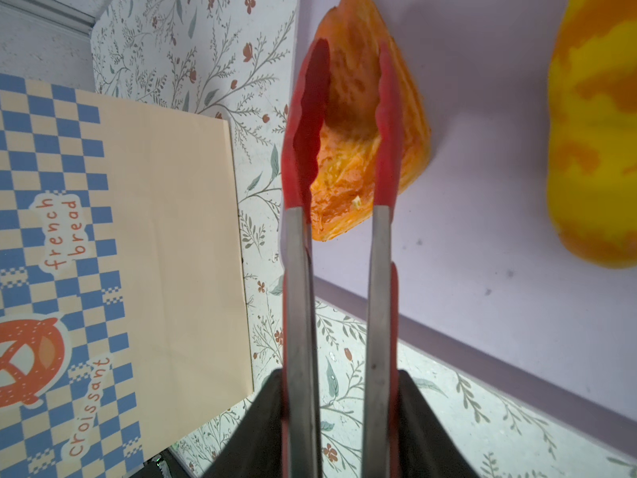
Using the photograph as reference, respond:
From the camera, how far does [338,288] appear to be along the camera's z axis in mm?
210

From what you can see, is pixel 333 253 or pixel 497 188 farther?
pixel 333 253

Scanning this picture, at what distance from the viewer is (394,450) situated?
0.072 meters

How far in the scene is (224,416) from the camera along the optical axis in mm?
358

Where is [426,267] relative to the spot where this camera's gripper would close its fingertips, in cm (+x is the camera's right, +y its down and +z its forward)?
(6.1, -3.1, 6.8)

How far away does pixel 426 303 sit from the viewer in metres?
0.165

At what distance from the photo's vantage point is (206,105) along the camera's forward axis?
12.29 inches

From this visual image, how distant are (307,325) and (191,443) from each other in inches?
18.92

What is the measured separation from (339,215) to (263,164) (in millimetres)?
123

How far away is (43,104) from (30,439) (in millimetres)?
210

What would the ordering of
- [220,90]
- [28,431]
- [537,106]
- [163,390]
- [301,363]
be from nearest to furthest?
[301,363] < [537,106] < [28,431] < [163,390] < [220,90]

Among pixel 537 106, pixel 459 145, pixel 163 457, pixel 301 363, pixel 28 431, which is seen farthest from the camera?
pixel 163 457

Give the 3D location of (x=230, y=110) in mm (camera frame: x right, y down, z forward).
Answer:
(-90, -126, 284)

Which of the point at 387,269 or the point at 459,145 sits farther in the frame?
the point at 459,145

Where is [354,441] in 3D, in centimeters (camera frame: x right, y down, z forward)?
(3.1, 15.5, 22.0)

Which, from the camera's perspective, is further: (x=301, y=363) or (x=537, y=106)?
(x=537, y=106)

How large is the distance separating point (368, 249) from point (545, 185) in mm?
107

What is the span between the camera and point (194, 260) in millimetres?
264

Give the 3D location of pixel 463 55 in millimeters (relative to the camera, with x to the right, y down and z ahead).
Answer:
(80, -94, 137)

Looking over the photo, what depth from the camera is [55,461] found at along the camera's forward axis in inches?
8.03

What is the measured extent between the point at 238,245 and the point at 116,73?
0.423 m

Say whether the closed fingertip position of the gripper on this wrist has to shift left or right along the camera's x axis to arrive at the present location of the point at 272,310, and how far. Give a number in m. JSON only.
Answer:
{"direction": "left", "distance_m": 0.052}

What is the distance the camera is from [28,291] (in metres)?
0.196

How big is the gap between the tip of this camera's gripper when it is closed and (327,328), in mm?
133

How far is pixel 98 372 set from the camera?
0.219 meters

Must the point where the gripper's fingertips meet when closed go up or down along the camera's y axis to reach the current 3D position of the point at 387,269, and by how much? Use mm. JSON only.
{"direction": "up", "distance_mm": 39}

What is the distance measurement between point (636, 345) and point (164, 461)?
62.2 cm
